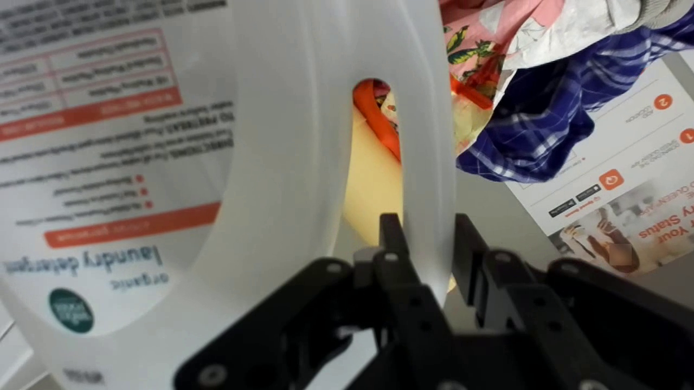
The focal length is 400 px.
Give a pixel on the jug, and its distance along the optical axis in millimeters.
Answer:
(293, 163), 147 millimeters

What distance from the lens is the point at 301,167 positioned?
14.8cm

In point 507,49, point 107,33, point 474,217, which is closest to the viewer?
point 107,33

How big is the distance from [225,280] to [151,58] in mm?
86

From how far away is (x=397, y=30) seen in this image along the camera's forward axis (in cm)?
14.4

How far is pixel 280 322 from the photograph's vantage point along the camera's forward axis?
0.096 metres

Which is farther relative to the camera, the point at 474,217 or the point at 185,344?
the point at 474,217

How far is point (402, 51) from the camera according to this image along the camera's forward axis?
14.6 cm

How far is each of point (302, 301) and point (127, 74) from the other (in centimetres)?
10.4

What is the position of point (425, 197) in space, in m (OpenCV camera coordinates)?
(0.029, 0.001, 0.154)

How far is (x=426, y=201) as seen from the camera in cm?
15.4

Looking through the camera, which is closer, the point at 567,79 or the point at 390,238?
the point at 390,238

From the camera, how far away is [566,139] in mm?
459

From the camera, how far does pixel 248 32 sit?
0.136 meters

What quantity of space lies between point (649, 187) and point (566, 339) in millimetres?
1046

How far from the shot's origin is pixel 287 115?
5.65 inches

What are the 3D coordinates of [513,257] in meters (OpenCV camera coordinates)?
(0.053, 0.020, 0.128)
